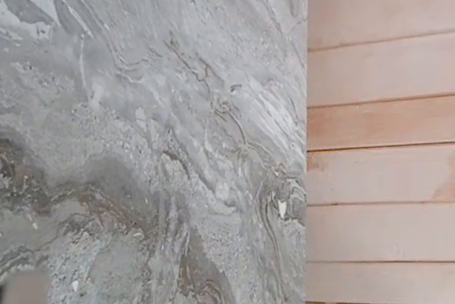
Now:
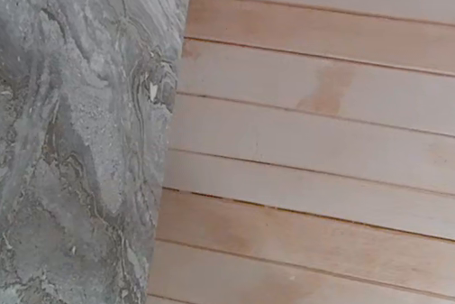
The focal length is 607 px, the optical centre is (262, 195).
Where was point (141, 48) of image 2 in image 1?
[265, 169]
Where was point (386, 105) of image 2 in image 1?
out of view
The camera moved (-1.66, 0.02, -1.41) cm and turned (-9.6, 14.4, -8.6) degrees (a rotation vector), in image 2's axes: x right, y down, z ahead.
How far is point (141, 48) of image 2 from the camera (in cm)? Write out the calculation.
Match in image 1: (265, 169)
Lens distortion: small, but non-square pixels can throw off triangulation
Estimated depth ≈ 57.4 cm
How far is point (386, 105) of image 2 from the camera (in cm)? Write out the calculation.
Match in image 1: out of view, so can't triangulate
Estimated depth ≈ 72.4 cm
